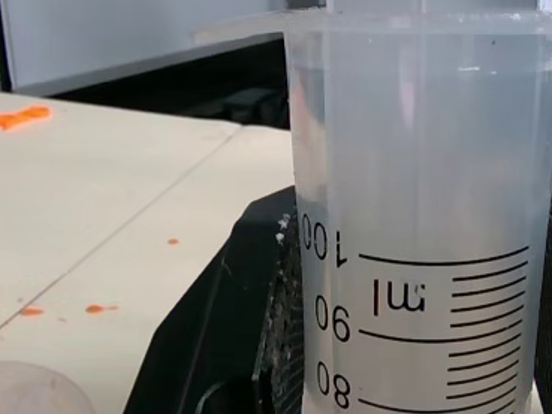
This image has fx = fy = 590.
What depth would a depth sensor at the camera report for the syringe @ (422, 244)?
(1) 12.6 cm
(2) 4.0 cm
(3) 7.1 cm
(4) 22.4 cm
3
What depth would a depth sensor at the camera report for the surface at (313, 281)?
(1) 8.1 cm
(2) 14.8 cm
1
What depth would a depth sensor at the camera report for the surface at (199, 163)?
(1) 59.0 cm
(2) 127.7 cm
1
